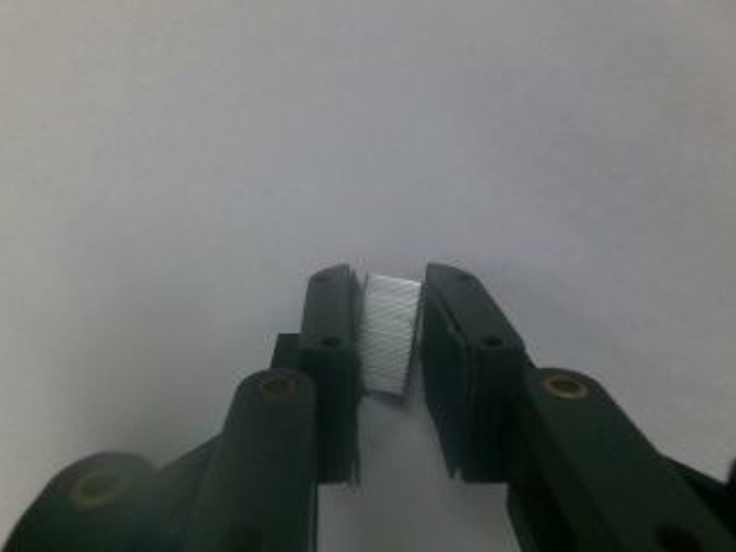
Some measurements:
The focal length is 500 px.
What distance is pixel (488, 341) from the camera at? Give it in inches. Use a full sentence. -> Pixel (488, 341) appears at a camera distance of 2.9 inches.
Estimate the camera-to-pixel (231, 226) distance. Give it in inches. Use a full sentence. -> Looking through the camera, pixel (231, 226) is about 4.8 inches away.
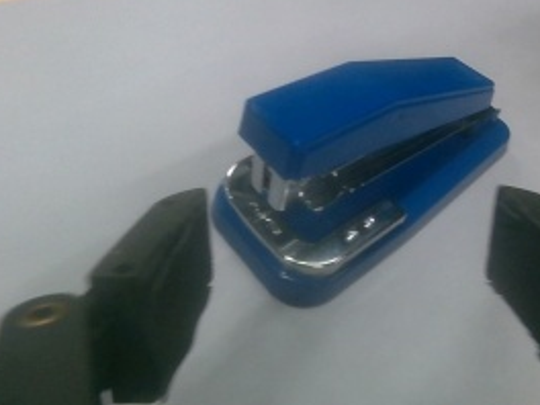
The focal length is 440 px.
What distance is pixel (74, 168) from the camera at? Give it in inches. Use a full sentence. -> Pixel (74, 168) appears at a camera distance of 6.8 inches.
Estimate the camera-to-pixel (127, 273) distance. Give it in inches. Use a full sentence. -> Looking through the camera, pixel (127, 273) is about 2.6 inches away.
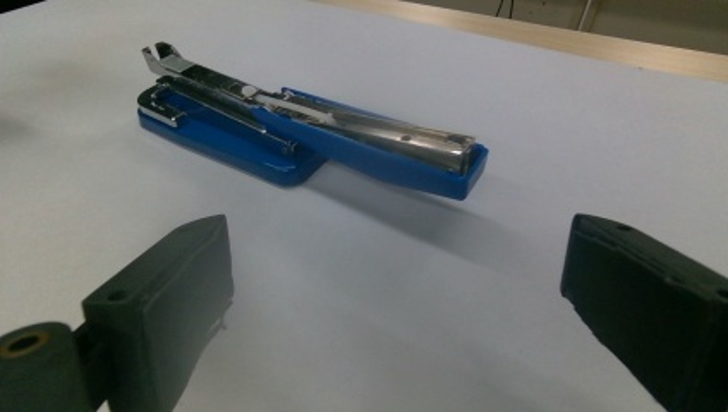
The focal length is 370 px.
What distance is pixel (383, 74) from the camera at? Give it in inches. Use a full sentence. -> Pixel (383, 74) appears at a camera distance of 10.5 inches.
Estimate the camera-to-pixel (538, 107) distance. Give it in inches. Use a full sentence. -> Looking through the camera, pixel (538, 107) is about 9.0 inches away.
